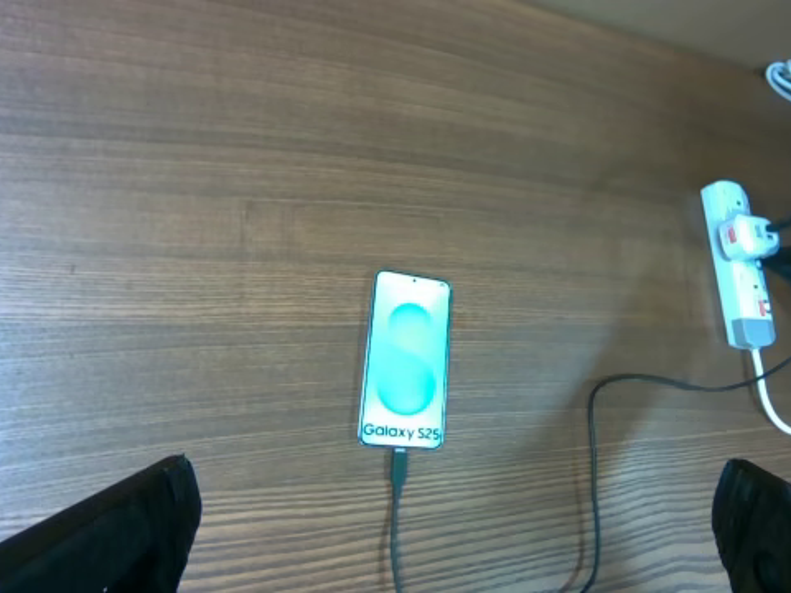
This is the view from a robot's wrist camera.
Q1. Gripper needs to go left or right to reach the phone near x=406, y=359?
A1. left

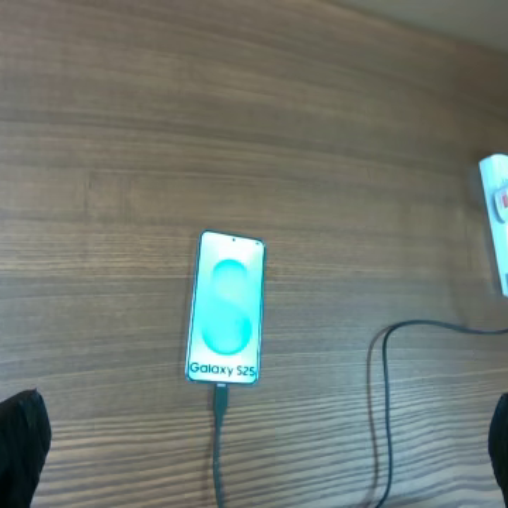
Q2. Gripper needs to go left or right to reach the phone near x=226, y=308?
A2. left

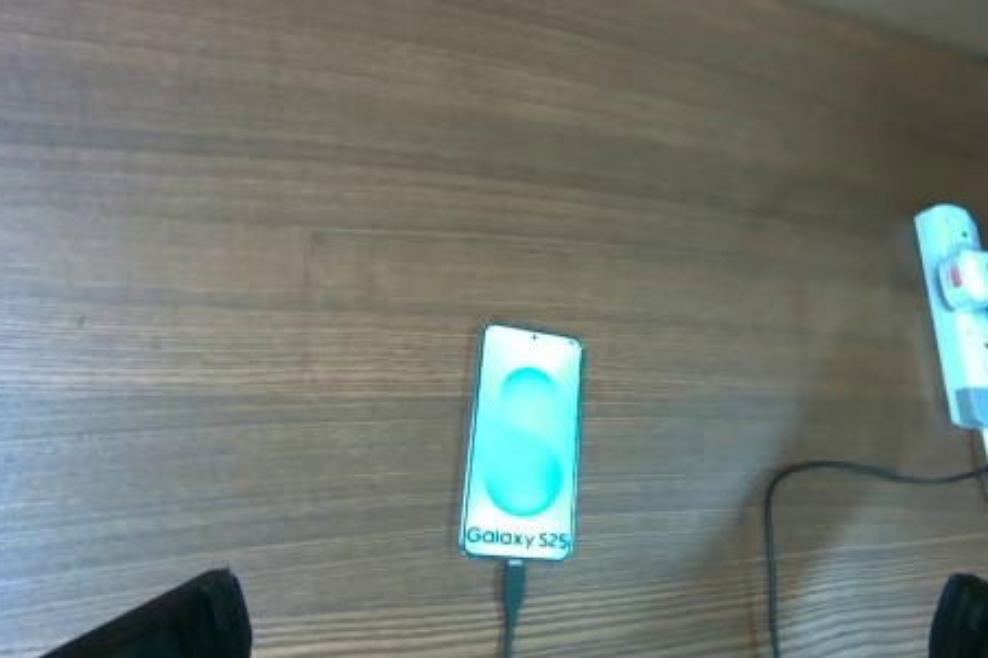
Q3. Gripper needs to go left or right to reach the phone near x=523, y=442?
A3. left

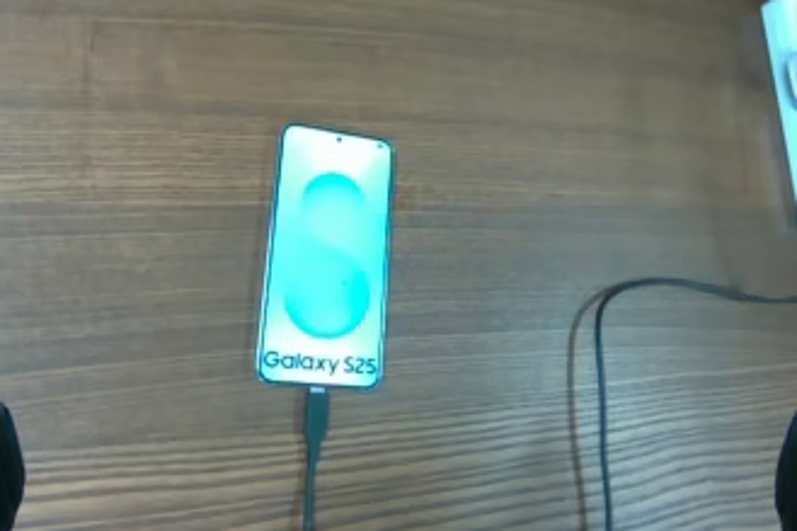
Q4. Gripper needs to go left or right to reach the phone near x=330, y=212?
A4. left

